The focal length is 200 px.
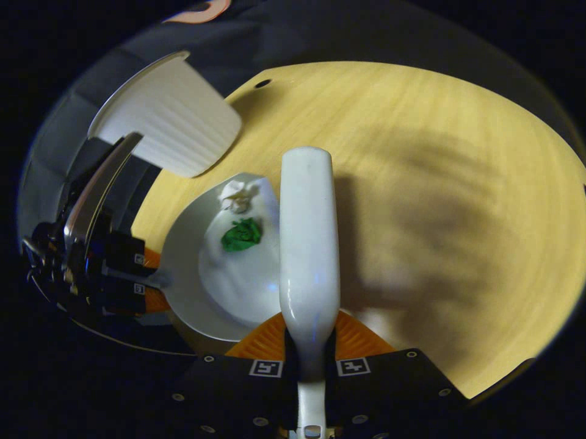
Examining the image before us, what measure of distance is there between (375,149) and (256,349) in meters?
0.228

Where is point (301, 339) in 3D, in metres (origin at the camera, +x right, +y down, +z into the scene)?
(0.004, 0.077, 0.091)

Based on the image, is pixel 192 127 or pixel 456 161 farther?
pixel 192 127

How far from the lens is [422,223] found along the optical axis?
0.152 meters

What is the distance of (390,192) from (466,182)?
0.289 feet

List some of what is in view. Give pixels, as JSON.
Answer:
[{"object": "broom", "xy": [307, 244]}]

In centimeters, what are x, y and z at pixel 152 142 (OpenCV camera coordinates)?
(-20.2, -12.4, 20.4)

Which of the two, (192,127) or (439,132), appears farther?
(192,127)

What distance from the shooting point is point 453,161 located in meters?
0.147

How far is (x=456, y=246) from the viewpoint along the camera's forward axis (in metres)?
0.130

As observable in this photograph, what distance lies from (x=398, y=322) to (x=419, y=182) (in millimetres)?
151

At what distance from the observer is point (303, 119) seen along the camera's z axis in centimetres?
25.3

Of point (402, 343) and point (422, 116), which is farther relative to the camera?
point (422, 116)

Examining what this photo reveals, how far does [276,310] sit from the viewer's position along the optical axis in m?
0.179

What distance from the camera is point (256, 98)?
1.146 feet

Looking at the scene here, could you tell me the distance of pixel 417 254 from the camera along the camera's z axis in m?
0.146

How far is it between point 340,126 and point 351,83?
0.460 ft

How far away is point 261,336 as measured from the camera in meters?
0.093
